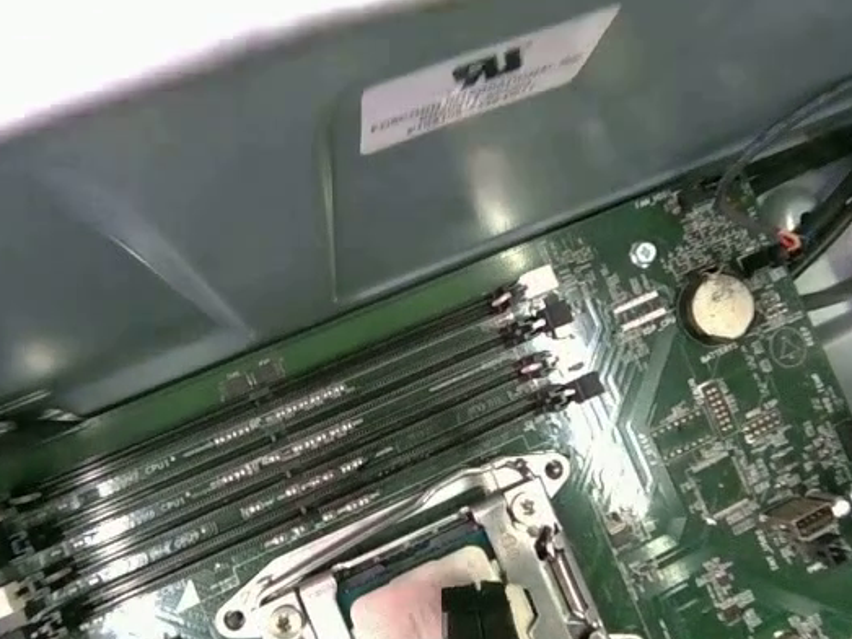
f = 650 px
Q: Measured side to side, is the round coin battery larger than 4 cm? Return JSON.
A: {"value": false}
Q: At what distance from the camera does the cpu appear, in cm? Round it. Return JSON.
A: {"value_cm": 17}
